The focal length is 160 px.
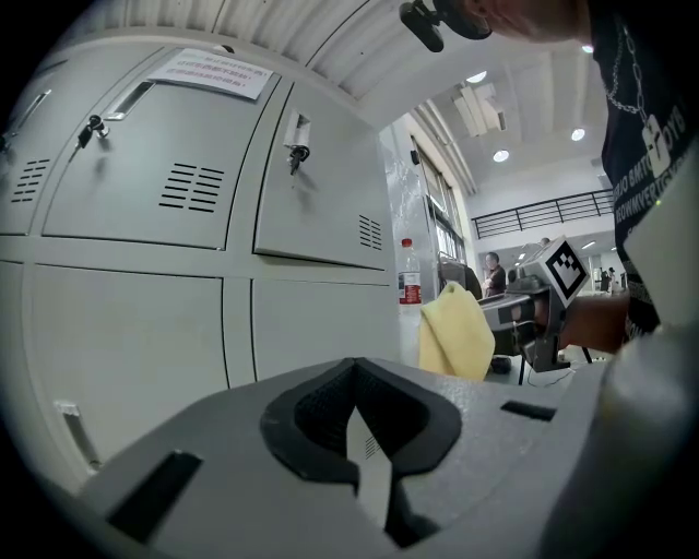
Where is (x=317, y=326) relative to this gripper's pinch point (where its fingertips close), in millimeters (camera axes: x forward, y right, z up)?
(116, -56, -16)

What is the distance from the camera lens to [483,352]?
0.452ft

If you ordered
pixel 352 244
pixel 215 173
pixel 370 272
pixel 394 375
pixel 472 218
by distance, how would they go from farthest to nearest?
1. pixel 472 218
2. pixel 370 272
3. pixel 352 244
4. pixel 215 173
5. pixel 394 375

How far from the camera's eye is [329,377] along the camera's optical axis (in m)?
0.08

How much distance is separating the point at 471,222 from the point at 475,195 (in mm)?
1145

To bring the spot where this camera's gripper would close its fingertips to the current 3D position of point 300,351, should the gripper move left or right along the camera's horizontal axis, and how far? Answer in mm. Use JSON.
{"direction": "left", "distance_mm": 75}

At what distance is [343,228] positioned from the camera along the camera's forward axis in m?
0.27

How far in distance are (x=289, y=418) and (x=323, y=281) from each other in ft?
0.67

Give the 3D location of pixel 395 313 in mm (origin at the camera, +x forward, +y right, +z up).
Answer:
(355, 100, -79)

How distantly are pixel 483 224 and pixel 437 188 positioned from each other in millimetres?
2794

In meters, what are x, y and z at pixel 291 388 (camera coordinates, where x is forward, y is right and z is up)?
(0.065, -0.027, -0.050)

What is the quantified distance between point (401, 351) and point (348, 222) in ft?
1.06

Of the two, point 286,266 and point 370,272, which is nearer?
point 286,266

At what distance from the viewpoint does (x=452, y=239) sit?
3.71m

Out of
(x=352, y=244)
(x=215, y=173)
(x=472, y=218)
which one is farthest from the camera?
(x=472, y=218)

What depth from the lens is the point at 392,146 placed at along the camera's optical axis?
4.935 ft

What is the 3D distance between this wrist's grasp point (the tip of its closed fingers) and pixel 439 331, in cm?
10.6

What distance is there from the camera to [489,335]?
5.54 inches

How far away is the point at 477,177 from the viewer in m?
4.71

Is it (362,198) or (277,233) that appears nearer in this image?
(277,233)

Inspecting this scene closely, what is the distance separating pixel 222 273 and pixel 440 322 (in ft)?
0.81

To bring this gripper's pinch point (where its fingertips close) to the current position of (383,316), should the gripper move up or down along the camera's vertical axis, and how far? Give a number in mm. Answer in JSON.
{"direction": "down", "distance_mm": 23}

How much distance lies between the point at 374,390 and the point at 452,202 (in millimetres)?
6341

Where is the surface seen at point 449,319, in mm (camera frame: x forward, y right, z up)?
(166, 110, -46)

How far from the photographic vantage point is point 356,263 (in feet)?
0.93

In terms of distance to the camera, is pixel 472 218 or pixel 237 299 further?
pixel 472 218

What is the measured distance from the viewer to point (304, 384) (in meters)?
0.07
